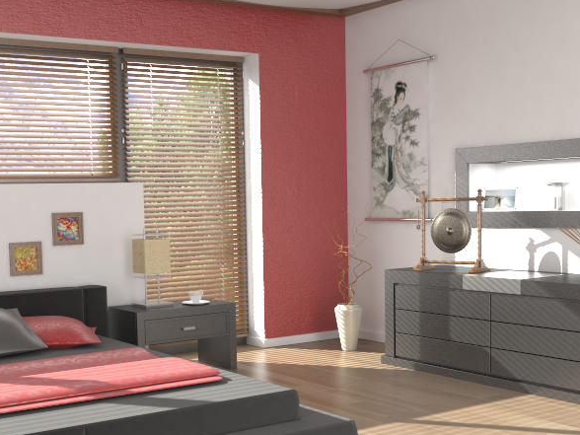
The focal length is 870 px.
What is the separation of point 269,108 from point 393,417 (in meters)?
2.80

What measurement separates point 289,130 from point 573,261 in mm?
2239

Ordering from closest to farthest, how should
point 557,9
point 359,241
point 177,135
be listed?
1. point 557,9
2. point 177,135
3. point 359,241

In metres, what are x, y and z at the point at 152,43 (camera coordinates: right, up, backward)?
(-0.90, 1.14, -5.76)

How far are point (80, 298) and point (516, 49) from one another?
3.03 m

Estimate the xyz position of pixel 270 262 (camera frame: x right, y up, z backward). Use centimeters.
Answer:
(-14, -33, -634)

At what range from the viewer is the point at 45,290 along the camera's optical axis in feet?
16.5

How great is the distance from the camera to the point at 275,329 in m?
6.37

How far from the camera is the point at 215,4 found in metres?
6.06

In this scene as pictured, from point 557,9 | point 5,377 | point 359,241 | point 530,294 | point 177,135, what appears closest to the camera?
point 5,377

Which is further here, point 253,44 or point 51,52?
point 253,44

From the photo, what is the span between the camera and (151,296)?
596 cm

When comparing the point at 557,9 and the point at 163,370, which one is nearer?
the point at 163,370

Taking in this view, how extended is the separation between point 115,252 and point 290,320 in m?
1.56

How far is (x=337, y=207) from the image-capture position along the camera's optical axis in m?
6.72

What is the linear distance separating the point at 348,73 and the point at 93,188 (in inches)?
91.0

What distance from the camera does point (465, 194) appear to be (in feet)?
19.1

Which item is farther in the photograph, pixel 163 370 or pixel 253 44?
pixel 253 44

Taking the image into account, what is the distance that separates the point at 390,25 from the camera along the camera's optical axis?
637 centimetres

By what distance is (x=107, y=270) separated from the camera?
17.9 feet

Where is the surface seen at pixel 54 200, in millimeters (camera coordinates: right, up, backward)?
(-1432, 104, -5248)

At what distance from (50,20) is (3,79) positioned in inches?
18.3

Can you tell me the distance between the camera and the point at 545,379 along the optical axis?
15.4 feet
